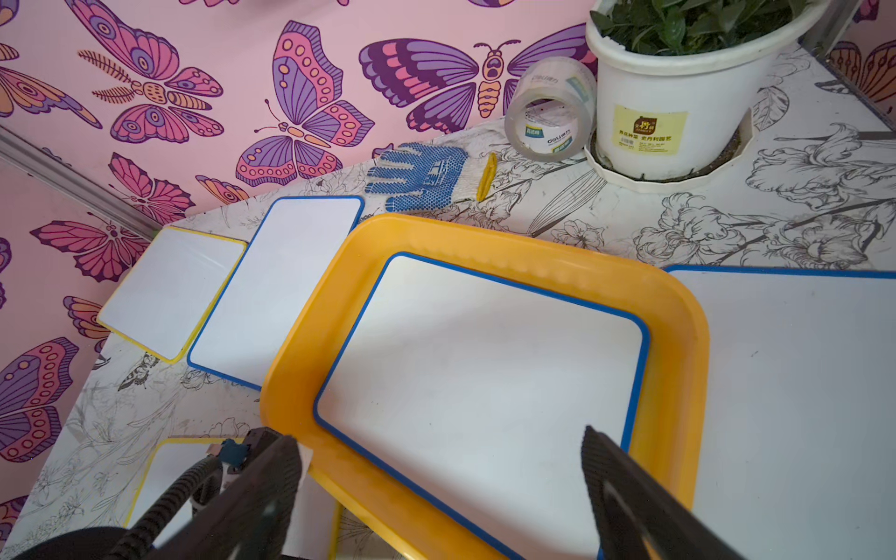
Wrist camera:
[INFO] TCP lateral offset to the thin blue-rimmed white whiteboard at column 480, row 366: Right by 0.040 m
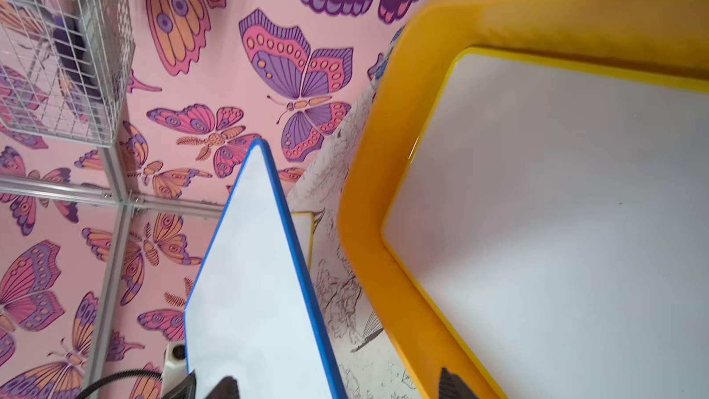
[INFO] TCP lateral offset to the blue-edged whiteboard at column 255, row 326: Left by 0.063 m
